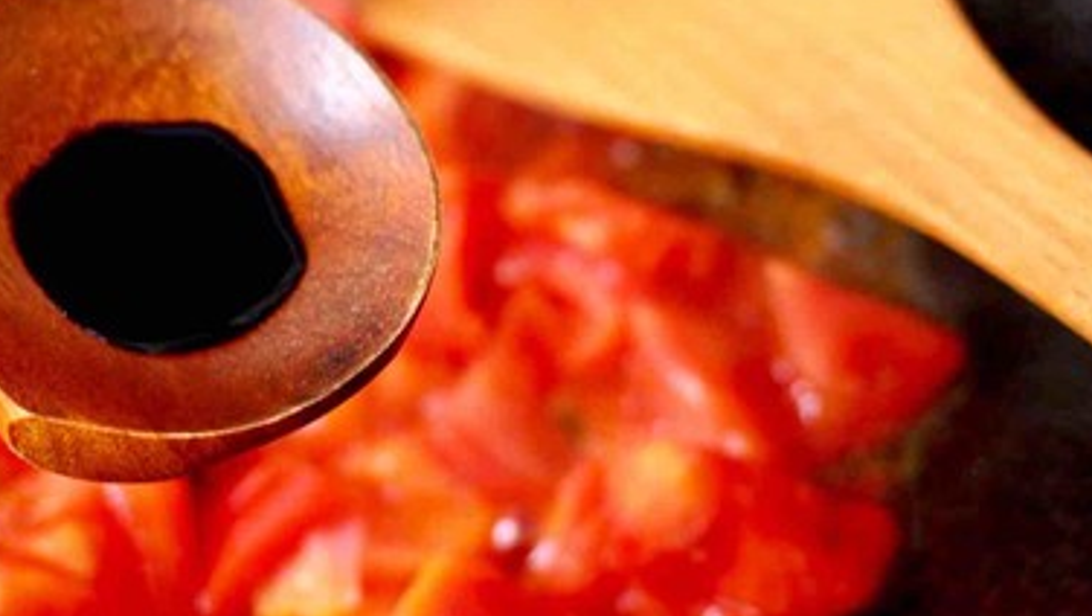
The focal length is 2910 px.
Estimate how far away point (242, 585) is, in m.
0.43
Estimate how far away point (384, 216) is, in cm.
38.8
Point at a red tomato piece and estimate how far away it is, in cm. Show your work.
Pixel: (712, 547)
Edge pixels: (544, 527), (887, 568)
Size in the image = √((887 − 544)² + (568 − 527)²) = 345 px
Physical size ≈ 5.1 cm
Distance = focal length × physical size ÷ size in the image = 2910 × 5.1 ÷ 345 = 43.0 cm
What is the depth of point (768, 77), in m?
0.43
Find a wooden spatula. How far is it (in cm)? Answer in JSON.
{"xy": [846, 82], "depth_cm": 42.0}
